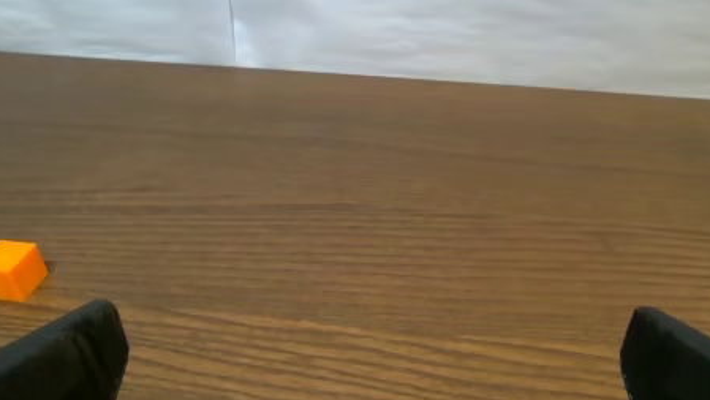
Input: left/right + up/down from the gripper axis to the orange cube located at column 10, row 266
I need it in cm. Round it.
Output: 22 to the left and 12 down
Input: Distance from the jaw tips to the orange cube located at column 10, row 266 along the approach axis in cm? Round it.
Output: 17
